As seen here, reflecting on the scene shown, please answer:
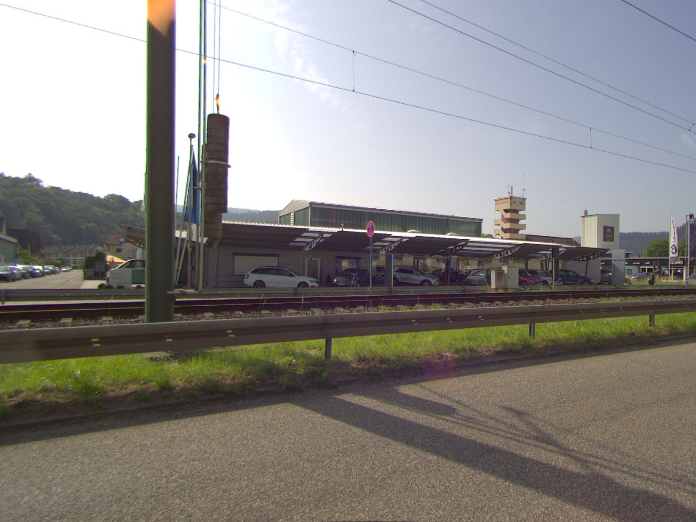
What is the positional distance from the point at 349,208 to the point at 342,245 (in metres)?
15.9

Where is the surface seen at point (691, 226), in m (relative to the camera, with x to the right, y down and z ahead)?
(44.61, -4.27, 52.87)

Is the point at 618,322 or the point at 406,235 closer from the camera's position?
the point at 618,322

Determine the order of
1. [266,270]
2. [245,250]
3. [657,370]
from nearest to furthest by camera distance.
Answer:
[657,370], [266,270], [245,250]

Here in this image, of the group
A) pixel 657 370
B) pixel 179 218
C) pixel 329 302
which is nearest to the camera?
pixel 657 370

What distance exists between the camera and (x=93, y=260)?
5812 cm

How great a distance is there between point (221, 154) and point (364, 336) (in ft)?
12.3

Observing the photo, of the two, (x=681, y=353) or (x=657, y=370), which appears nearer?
(x=657, y=370)

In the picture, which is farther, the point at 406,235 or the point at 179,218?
the point at 406,235

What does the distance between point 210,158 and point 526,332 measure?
241 inches

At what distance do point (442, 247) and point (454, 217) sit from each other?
20712mm

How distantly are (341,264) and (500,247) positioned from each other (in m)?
14.5

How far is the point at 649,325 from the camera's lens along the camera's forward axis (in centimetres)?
873

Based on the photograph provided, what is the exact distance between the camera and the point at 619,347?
726cm

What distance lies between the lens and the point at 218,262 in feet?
94.6

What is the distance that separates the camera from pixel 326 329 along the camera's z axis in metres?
5.64

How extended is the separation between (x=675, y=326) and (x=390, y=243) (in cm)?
2256

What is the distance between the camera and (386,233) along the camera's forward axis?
29.4 meters

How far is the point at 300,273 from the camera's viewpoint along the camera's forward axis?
2670 cm

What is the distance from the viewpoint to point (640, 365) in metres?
6.10

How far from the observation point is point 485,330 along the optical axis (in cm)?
793

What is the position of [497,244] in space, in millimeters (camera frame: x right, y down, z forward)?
(12803, -1355, 36004)

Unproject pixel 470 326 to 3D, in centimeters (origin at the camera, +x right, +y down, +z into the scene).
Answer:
(236, 120, 808)
